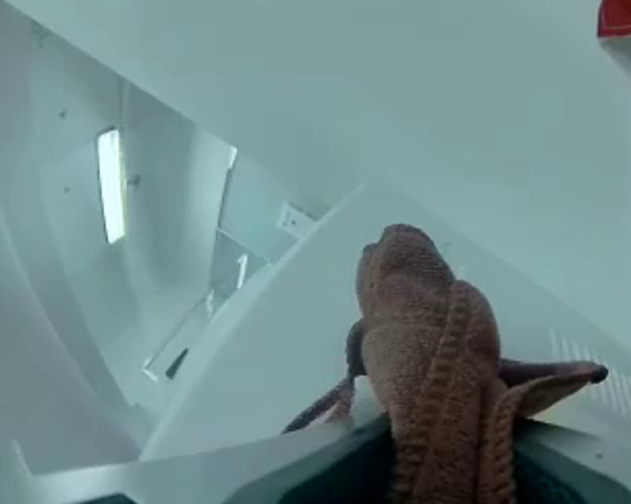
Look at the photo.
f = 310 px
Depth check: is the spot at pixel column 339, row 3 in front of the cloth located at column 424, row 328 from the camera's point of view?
no

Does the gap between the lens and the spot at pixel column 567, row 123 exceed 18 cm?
yes

